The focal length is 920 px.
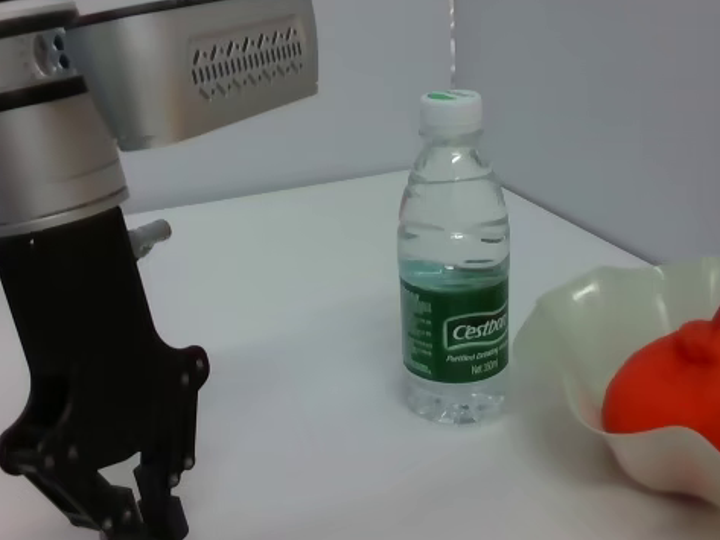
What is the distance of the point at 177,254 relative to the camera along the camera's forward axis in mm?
761

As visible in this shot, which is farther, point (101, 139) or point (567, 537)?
point (567, 537)

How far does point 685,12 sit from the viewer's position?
611 mm

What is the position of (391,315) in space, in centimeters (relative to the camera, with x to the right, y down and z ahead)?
(2.2, 3.1, 63.5)

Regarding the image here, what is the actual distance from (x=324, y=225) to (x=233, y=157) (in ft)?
0.469

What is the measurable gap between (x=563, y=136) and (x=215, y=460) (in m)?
0.436

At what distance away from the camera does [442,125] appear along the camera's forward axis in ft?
1.476

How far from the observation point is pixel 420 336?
0.487m

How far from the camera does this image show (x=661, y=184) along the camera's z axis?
0.670m

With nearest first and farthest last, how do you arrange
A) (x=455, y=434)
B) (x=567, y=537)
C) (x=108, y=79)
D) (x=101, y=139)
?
(x=108, y=79), (x=101, y=139), (x=567, y=537), (x=455, y=434)

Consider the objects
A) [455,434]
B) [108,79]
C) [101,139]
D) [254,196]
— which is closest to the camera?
[108,79]

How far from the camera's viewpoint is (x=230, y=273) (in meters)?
0.722

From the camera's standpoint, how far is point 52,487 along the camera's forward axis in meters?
0.351

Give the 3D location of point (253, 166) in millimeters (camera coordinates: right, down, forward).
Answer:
(-104, -102, 905)

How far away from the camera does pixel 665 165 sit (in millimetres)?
660

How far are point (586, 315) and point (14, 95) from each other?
0.343 metres

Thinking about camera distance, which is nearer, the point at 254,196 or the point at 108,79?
the point at 108,79

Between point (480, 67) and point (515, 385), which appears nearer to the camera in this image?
point (515, 385)

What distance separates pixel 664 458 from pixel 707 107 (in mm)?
299

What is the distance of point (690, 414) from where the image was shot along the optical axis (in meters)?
0.419

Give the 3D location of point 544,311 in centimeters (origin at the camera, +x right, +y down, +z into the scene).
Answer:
(10.3, 2.3, 51.4)

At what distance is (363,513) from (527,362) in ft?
0.363

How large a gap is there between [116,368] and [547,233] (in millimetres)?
484
